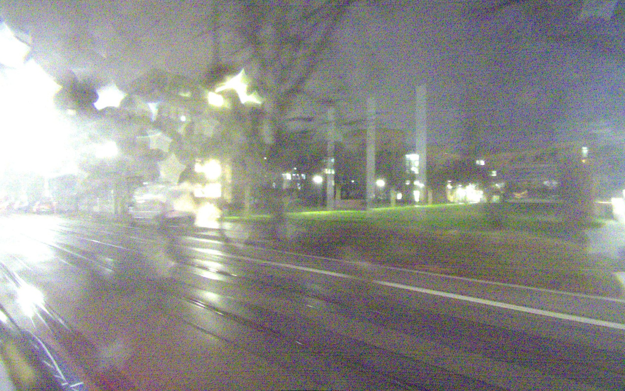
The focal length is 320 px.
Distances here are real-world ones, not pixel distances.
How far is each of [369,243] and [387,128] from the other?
297 inches

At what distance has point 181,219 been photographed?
18.0 metres

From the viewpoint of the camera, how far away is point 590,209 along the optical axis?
1033 cm

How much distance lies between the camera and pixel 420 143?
19129 millimetres

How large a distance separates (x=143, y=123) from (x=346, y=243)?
53595 mm

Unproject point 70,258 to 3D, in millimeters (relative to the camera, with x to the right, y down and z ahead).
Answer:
(-6287, 1657, 8620)

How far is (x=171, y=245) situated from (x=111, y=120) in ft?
210

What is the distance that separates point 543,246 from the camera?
23.2ft

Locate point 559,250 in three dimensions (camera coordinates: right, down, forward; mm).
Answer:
(5237, 1127, 6770)

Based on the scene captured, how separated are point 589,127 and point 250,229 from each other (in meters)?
15.8

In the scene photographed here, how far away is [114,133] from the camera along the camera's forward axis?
63120 mm

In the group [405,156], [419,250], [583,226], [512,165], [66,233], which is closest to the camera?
[419,250]

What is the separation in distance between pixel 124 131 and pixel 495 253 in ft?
212

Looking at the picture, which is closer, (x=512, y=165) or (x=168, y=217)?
(x=512, y=165)

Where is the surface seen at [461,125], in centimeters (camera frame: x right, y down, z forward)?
(1364, -594, 2878)

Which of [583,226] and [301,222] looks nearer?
[583,226]

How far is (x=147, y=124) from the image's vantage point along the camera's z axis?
172 feet

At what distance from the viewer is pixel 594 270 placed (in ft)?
20.2

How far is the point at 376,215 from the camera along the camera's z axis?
2617 centimetres

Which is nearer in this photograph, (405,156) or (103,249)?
(103,249)

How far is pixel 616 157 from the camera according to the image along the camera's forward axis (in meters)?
77.8

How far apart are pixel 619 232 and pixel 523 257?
22.6ft

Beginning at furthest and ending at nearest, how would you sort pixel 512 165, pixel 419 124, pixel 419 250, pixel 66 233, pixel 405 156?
pixel 405 156, pixel 419 124, pixel 66 233, pixel 512 165, pixel 419 250
